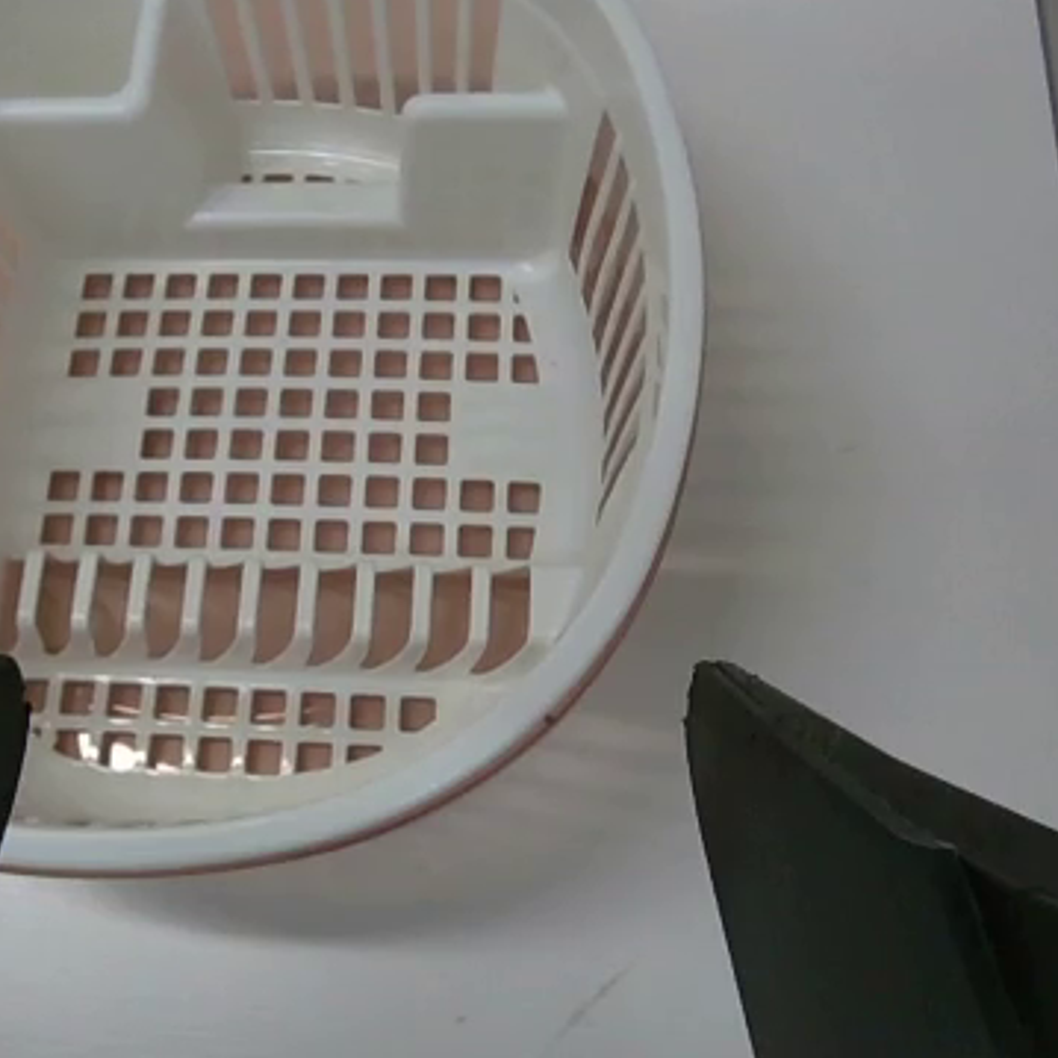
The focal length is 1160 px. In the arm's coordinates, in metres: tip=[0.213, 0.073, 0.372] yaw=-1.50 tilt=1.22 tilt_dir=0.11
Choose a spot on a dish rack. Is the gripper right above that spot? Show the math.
Dish rack: pixel (234, 355)
Going straight down, the gripper lands at: (478, 872)
Error right in the image ≈ -0.113 m
Error up in the image ≈ 0.243 m
Image right, in the arm's axes = (cos(yaw), sin(yaw)) = (cos(-1.50), sin(-1.50)) = (0.071, -0.997)
Image up, in the arm's axes = (-sin(yaw), cos(yaw)) = (0.997, 0.071)
Move = error right × image right + error up × image up = -0.113 × (0.071, -0.997) + 0.243 × (0.997, 0.071) = (0.234, 0.130) m
New position = tip + move = (0.213, 0.073) + (0.234, 0.130) = (0.447, 0.203) m
Length of the move = √(0.234² + 0.130²) = 0.268 m
Lined up (within 0.02 m)? 0.268 ≥ 0.02, so no
